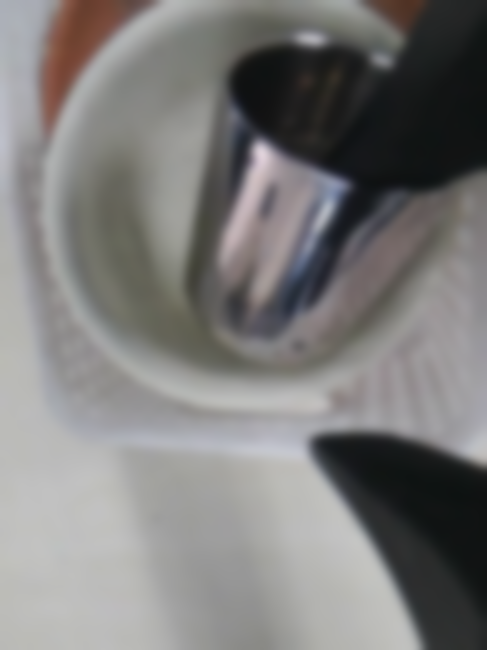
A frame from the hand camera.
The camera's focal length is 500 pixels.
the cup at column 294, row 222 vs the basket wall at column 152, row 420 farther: The basket wall
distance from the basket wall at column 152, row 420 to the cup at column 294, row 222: 9.0 cm
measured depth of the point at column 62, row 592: 32.8 cm
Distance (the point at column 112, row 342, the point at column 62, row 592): 24.6 cm
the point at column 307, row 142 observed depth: 14.5 cm
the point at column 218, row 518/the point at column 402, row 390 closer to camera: The point at column 402, row 390
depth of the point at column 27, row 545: 33.0 cm
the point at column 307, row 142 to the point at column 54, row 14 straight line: 10.9 cm
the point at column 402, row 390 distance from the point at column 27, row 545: 27.1 cm
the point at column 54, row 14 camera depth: 18.1 cm
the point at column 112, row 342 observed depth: 16.1 cm
